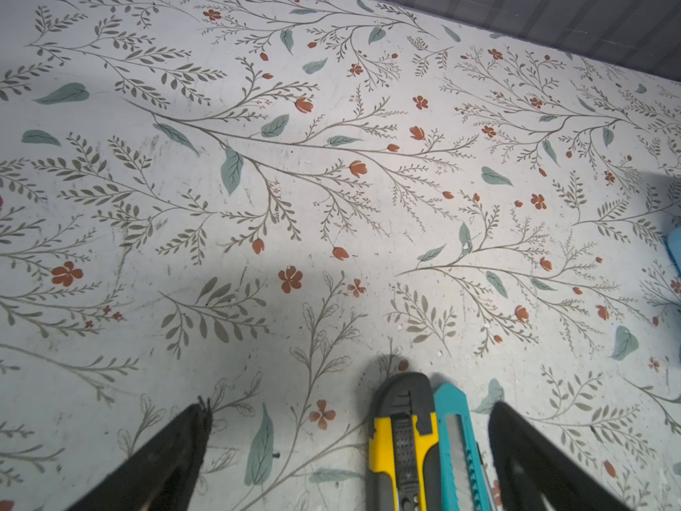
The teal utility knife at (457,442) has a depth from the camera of 17.3 cm.
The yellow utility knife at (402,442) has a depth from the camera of 15.5 cm.
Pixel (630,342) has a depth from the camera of 22.4 cm.
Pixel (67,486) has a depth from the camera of 13.8 cm.
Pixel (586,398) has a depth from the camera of 20.0 cm.
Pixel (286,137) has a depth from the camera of 23.7 cm.
